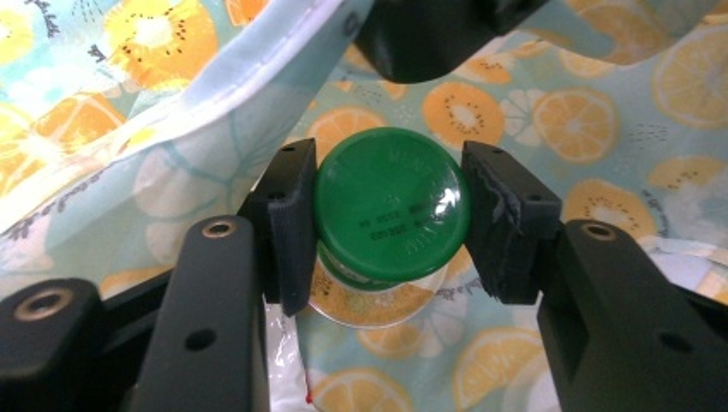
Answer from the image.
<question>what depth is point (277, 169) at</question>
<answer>~8.8 centimeters</answer>
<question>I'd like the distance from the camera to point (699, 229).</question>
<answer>~19.6 centimeters</answer>
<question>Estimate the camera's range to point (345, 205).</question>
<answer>~8.6 centimeters</answer>
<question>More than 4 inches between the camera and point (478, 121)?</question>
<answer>Yes</answer>
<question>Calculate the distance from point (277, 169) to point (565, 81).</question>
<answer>~21.2 centimeters</answer>
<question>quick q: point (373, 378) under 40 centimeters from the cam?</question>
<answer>Yes</answer>
